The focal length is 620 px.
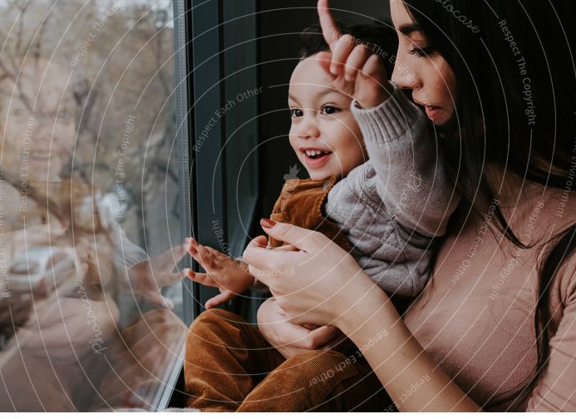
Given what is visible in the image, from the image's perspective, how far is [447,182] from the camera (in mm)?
538

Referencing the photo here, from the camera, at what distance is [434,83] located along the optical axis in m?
0.53

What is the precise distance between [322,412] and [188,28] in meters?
0.36

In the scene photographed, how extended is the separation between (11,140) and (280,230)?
0.77ft

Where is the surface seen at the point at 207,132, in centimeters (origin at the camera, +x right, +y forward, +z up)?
(-7, 56, 7)

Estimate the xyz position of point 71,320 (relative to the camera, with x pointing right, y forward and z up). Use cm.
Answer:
(-18, 51, -9)

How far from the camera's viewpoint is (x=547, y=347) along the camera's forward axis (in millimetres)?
530

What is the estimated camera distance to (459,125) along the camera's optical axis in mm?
536

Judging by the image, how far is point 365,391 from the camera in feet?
1.82

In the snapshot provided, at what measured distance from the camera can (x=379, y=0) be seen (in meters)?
0.53

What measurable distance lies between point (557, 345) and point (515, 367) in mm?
39

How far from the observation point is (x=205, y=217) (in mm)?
580

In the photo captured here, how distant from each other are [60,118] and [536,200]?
40 cm

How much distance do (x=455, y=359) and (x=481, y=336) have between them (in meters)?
0.03

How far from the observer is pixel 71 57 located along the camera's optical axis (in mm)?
481

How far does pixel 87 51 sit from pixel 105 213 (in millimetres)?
133

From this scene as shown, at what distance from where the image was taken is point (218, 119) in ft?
1.84

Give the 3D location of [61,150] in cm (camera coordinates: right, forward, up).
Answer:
(-18, 48, 5)
